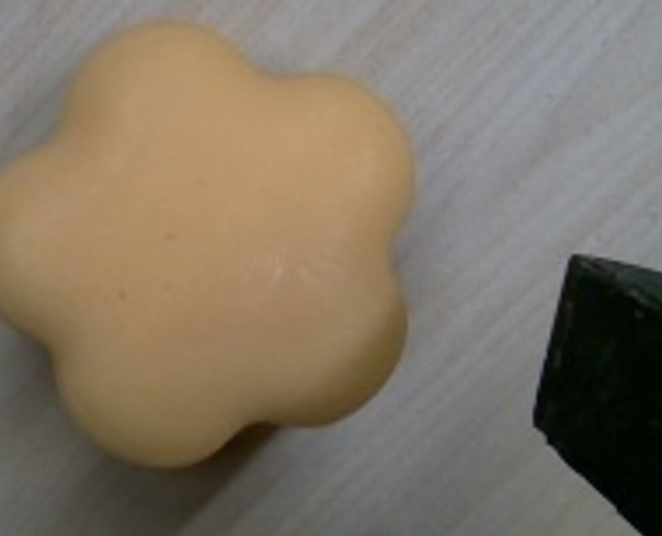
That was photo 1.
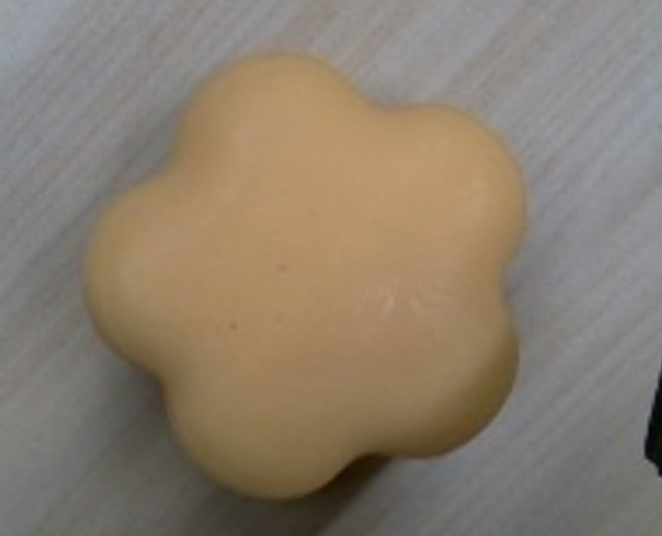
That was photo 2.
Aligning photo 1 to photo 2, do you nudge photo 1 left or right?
Right.
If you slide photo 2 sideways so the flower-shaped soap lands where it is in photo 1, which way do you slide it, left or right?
Left.
